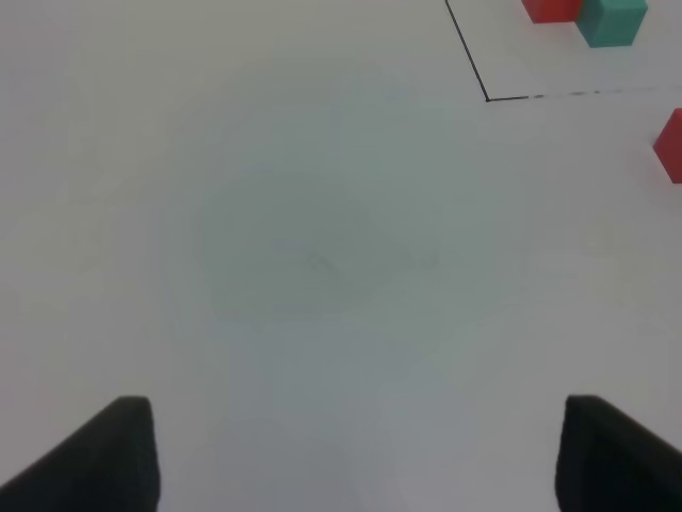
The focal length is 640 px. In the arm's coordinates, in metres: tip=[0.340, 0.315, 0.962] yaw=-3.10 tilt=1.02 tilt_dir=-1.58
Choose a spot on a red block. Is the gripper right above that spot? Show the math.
Red block: at (666, 155)
Going straight down, the gripper lands: below the picture
Gap right in the picture ≈ 0.249 m
Gap up in the picture ≈ 0.286 m
Picture right, in the arm's axes = (cos(yaw), sin(yaw)) = (cos(-3.10), sin(-3.10)) = (-0.999, -0.042)
Picture up, in the arm's axes = (-sin(yaw), cos(yaw)) = (0.042, -0.999)
Move = gap right × picture right + gap up × picture up = 0.249 × (-0.999, -0.042) + 0.286 × (0.042, -0.999) = (-0.237, -0.296) m
Goal = tip + move = (0.340, 0.315) + (-0.237, -0.296) = (0.103, 0.019) m
Distance to move = √((-0.237)² + (-0.296)²) = 0.379 m
Lined up (within 0.02 m)? 0.379 ≥ 0.02, so no
